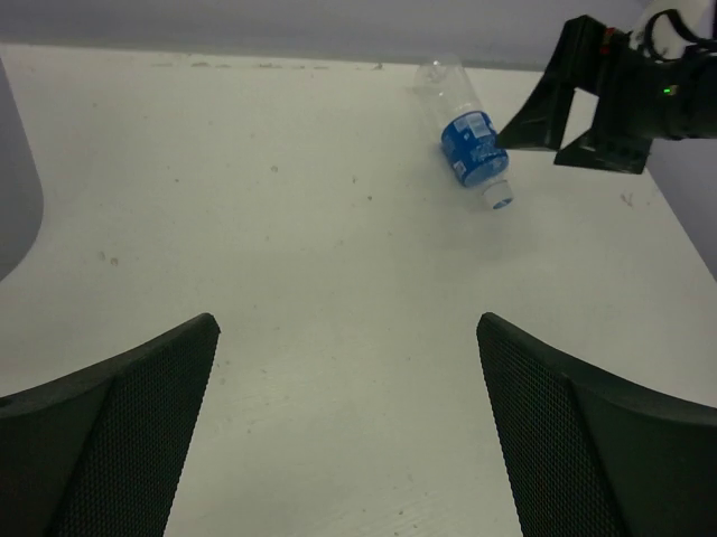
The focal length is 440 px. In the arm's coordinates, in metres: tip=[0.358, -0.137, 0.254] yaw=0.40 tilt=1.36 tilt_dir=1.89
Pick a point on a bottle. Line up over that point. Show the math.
Bottle: pixel (462, 125)
Spot straight below the gripper: (250, 439)
Offset right in the picture ≈ 0.196 m
Offset up in the picture ≈ 0.349 m
Picture right, in the arm's axes = (cos(yaw), sin(yaw)) = (cos(0.40), sin(0.40)) = (0.921, 0.389)
Picture up, in the arm's axes = (-sin(yaw), cos(yaw)) = (-0.389, 0.921)
Move = offset right * picture right + offset up * picture up = 0.196 * (0.921, 0.389) + 0.349 * (-0.389, 0.921) = (0.045, 0.398) m
New position = tip + move = (0.358, -0.137) + (0.045, 0.398) = (0.403, 0.261) m
Length of the move = sqrt(0.045^2 + 0.398^2) = 0.401 m
Lined up before the move (within 0.02 m)? 0.401 >= 0.02, so no
